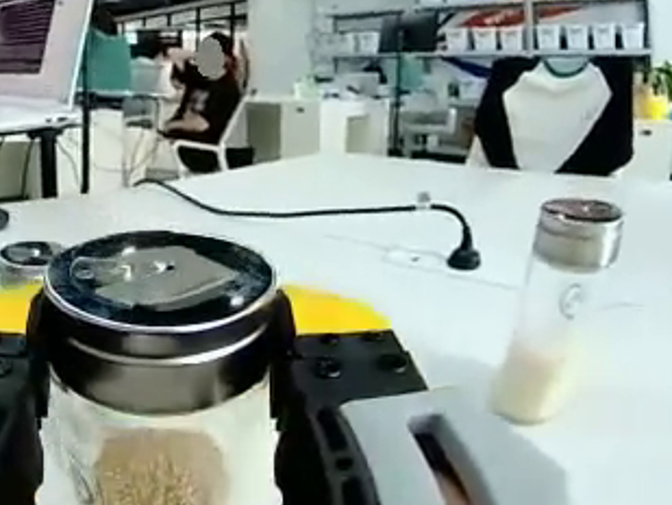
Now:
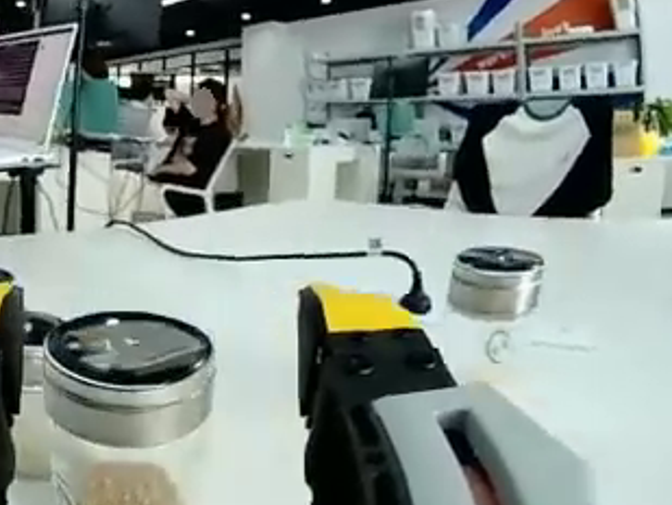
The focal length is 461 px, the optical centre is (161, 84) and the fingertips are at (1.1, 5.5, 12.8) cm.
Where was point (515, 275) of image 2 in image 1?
[601, 226]
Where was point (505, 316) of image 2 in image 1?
[593, 268]
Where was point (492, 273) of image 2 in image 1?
[583, 224]
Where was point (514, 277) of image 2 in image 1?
[599, 228]
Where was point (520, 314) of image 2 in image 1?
[603, 266]
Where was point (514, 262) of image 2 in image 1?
[598, 213]
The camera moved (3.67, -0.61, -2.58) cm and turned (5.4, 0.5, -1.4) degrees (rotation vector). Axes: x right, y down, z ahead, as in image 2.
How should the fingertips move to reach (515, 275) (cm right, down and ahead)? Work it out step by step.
In image 1: (601, 226)
Lens distortion: too large to triangulate
Depth ~ 14.9 cm
Right of the camera ~ 16.1 cm
Down from the camera ~ 8.7 cm
Offset = (right, down, depth) - fingertips = (16.1, 8.7, 14.9) - (1.1, 5.5, 12.8) = (15.0, 3.2, 2.1) cm
Between the fingers? no
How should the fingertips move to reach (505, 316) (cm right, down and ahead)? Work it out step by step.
In image 1: (593, 268)
Lens distortion: too large to triangulate
Depth ~ 14.7 cm
Right of the camera ~ 15.9 cm
Down from the camera ~ 10.7 cm
Offset = (right, down, depth) - fingertips = (15.9, 10.7, 14.7) - (1.1, 5.5, 12.8) = (14.8, 5.2, 1.9) cm
Between the fingers? no
